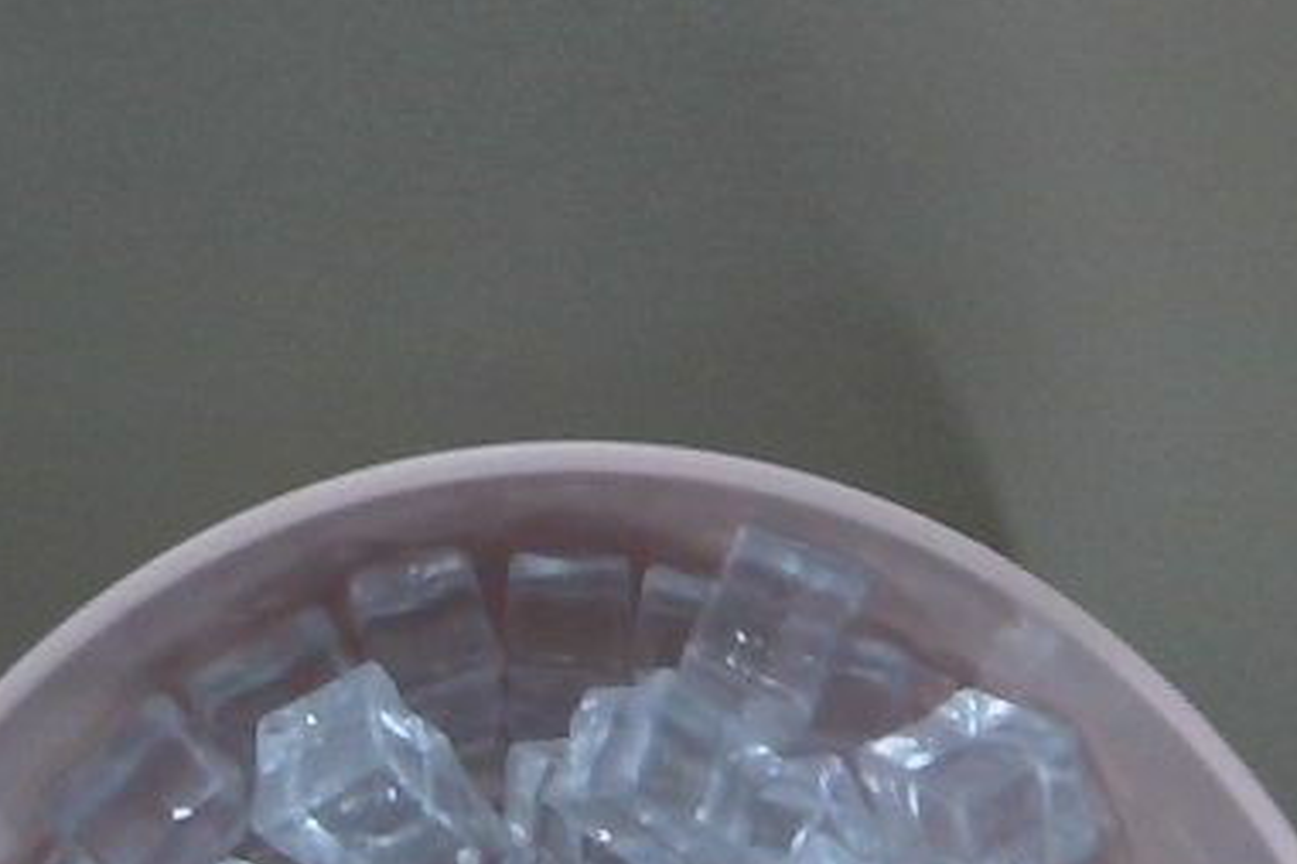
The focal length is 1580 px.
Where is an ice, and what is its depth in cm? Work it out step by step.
Position in the image: (981, 787)
Endpoints: (892, 853), (1075, 747)
Size in pixels = √((1075 - 892)² + (853 - 747)²) = 211 px
Real size ≈ 3.0 cm
Depth = focal length × real size / size in pixels = 1580 × 3.0 / 211 = 22.5 cm
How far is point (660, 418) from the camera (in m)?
0.290
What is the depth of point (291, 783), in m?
0.232
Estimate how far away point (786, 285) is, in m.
0.290
